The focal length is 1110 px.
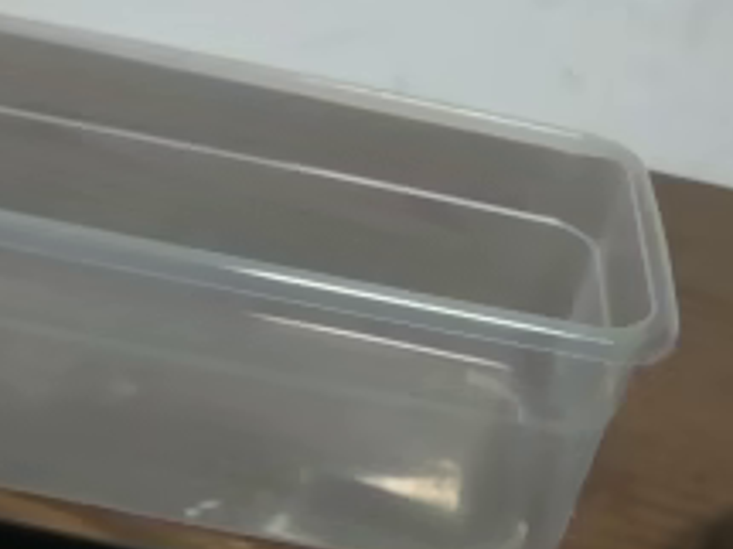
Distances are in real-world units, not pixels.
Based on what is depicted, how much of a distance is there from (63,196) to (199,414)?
143 mm

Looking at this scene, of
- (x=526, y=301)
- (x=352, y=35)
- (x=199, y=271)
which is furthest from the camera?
(x=352, y=35)

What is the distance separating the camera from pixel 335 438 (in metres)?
0.305

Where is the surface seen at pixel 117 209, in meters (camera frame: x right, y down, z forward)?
(-0.091, -0.023, 0.412)

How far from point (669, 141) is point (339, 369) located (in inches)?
14.58

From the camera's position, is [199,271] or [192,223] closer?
[199,271]

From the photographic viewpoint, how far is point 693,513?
36.9cm

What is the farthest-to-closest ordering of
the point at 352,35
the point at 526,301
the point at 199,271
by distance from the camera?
the point at 352,35, the point at 526,301, the point at 199,271

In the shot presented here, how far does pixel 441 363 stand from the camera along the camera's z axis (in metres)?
0.281

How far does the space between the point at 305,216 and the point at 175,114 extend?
0.188ft

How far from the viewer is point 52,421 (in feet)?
1.038

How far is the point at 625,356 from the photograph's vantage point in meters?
0.271

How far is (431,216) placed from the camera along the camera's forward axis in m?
0.389

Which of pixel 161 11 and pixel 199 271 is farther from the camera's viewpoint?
pixel 161 11

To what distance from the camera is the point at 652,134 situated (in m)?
0.600

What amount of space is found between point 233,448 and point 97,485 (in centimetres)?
4.6

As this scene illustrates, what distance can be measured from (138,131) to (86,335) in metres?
0.123

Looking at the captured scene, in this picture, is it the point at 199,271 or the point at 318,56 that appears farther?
the point at 318,56

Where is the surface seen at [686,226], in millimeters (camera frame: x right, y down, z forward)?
(164, -24, 560)

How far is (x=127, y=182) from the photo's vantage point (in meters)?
0.407

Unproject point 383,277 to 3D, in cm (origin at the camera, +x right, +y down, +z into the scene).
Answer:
(0.7, 0.1, 40.3)

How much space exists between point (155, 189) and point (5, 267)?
4.91 inches

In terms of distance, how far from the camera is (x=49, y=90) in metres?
0.398
